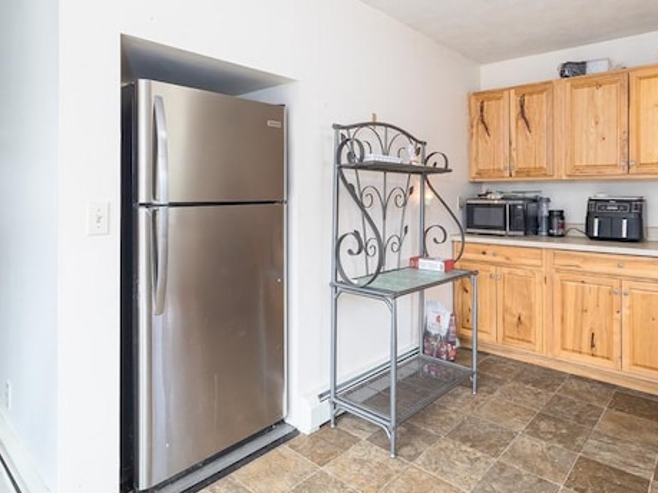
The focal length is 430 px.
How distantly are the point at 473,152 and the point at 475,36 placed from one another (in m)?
1.01

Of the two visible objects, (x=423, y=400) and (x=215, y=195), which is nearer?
(x=215, y=195)

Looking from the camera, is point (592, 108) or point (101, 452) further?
point (592, 108)

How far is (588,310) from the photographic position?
3.11m

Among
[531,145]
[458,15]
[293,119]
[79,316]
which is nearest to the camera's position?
[79,316]

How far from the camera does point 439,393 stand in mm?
2557

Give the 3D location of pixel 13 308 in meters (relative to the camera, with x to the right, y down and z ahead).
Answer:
(-1.47, 0.29, 2.04)

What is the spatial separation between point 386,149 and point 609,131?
174cm

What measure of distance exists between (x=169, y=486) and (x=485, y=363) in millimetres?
2458

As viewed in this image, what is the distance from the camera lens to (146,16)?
1.72 meters

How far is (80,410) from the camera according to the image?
5.35ft

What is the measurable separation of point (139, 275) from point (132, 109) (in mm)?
703

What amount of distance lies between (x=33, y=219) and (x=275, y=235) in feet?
3.56

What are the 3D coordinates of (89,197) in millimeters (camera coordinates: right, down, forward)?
(-890, -186, 1604)

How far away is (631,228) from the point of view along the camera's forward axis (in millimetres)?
3151

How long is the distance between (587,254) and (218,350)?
2.62 meters

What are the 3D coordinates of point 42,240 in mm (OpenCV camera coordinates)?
(-1111, -28, 1680)

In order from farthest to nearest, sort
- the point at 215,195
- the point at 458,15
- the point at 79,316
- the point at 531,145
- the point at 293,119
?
the point at 531,145 > the point at 458,15 > the point at 293,119 > the point at 215,195 > the point at 79,316

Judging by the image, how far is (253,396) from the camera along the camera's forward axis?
227 cm

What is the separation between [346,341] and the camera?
2779 mm

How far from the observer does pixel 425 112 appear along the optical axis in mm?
3354

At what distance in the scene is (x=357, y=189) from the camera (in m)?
2.74
